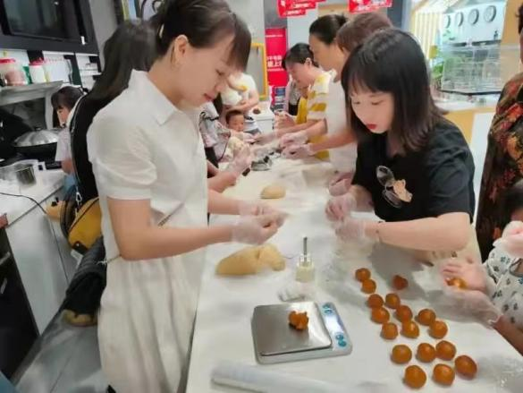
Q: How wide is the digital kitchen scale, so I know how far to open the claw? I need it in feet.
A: 0.5 feet
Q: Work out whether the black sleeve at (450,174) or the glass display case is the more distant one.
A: The glass display case
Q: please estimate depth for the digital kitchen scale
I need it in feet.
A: 3.7 feet
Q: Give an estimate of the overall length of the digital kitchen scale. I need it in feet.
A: 0.8 feet
